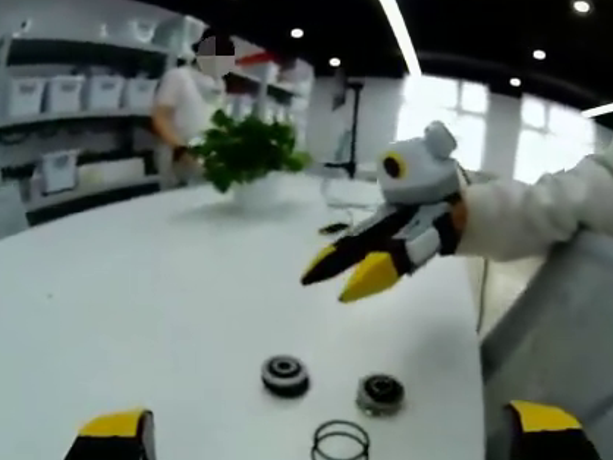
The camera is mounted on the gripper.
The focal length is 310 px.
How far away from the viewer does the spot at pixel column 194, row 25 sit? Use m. about 2.351 m
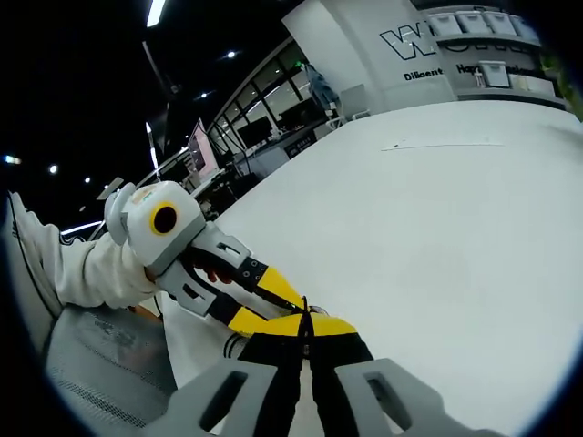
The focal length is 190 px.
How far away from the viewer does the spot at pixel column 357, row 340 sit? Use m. about 0.070 m
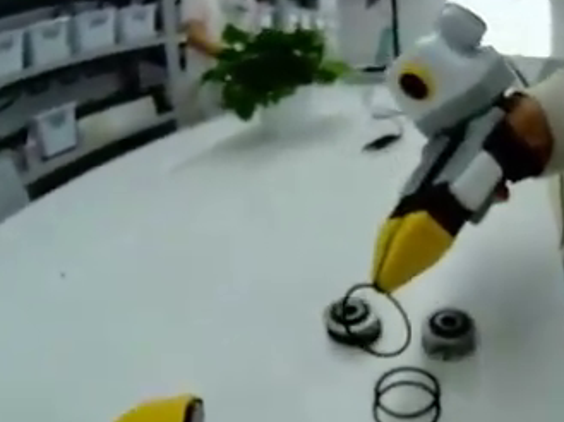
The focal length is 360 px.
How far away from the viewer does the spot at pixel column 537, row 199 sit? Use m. about 0.413 m
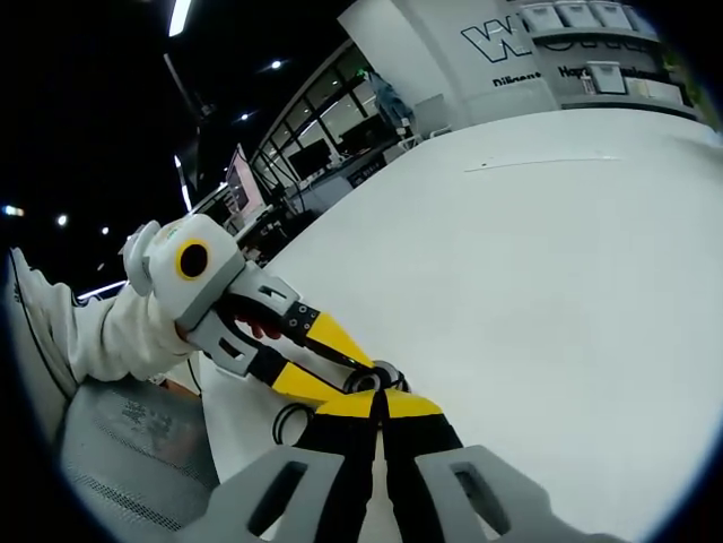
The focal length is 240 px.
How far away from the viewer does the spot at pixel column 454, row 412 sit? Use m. about 0.113 m
